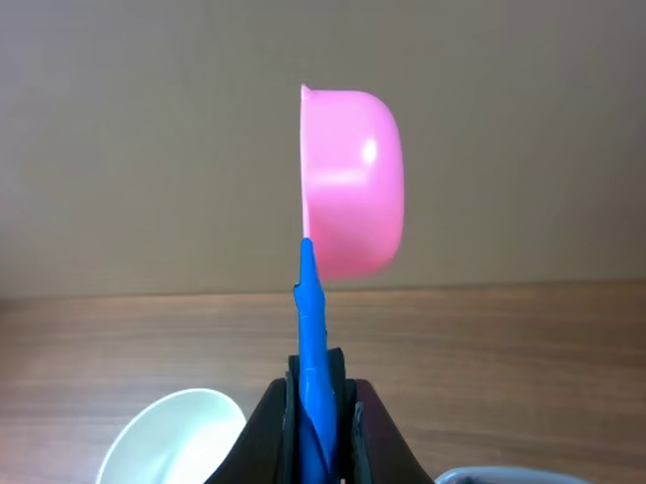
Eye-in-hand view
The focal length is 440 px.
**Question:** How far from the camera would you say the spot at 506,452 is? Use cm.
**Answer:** 46.7 centimetres from the camera.

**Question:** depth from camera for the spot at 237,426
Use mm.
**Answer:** I'd estimate 485 millimetres.

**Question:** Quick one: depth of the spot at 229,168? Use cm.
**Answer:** Depth: 59.3 centimetres.

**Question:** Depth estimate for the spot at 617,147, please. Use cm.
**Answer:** That's 46.9 centimetres.

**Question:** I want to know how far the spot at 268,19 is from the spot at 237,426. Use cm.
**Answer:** Looks like 44.1 centimetres.

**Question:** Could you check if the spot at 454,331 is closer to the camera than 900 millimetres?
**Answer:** yes

